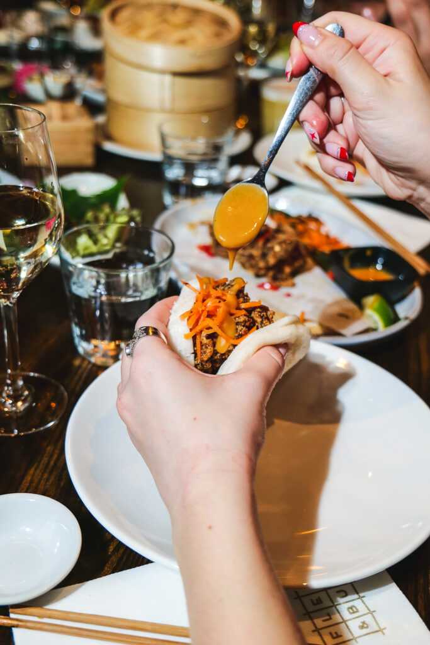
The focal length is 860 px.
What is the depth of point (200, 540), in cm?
47.8
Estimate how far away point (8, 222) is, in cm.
58.3
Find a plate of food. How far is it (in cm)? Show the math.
Pixel: (288, 269)
Edge pixels: (158, 216), (412, 319)
Size in the image = sqrt((412 - 158)**2 + (319 - 216)**2) = 274 px
Real size ~ 27.6 cm
Depth = focal length * real size / size in the image = 860 * 27.6 / 274 = 86.6 cm
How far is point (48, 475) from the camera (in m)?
0.602
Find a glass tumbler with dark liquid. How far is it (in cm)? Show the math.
Pixel: (111, 283)
Edge pixels: (89, 359), (130, 225)
Size in the image = sqrt((130 - 89)**2 + (359 - 225)**2) = 140 px
Real size ~ 11.5 cm
Depth = focal length * real size / size in the image = 860 * 11.5 / 140 = 70.6 cm
